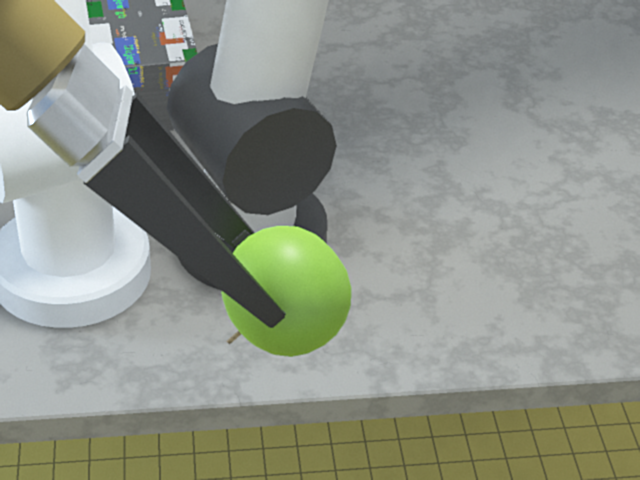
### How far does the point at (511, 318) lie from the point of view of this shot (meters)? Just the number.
1.14

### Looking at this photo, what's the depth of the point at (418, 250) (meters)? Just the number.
1.20

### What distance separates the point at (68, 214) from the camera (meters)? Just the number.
1.07

